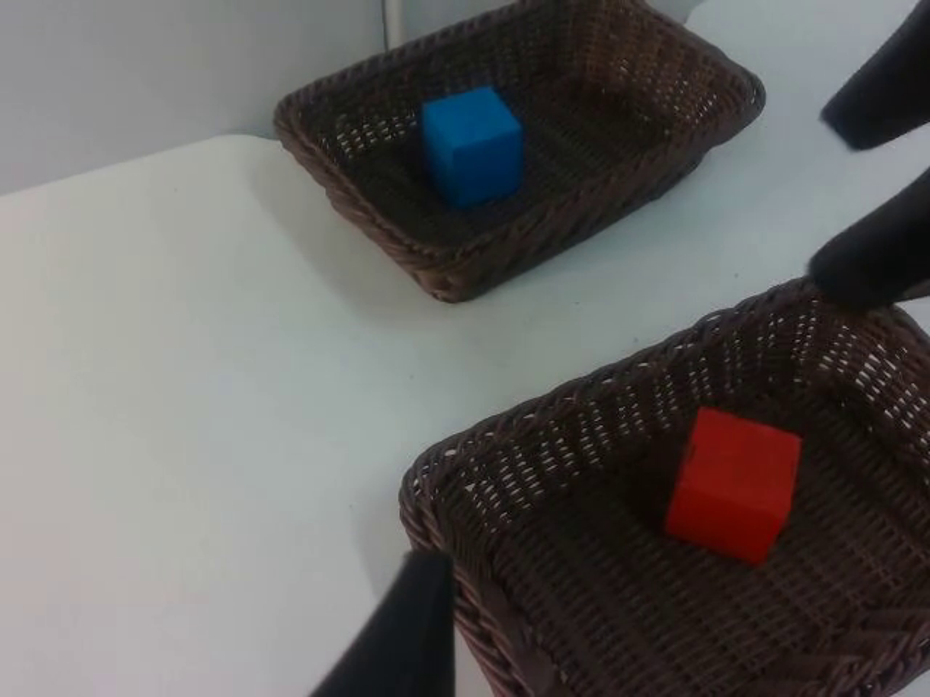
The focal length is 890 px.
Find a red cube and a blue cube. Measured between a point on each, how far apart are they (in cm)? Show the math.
Red cube: at (731, 500), depth ≈ 41.7 cm
Blue cube: at (472, 137), depth ≈ 56.2 cm
Difference in the image plane ≈ 23.9 cm
Depth difference = 56.2 - 41.7 = 14.5 cm
Distance = √(difference in the image plane² + depth difference²) = √(23.9² + 14.5²) = 28.0 cm
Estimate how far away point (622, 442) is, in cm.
48.1
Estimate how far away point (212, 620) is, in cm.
44.0
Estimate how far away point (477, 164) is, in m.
0.573
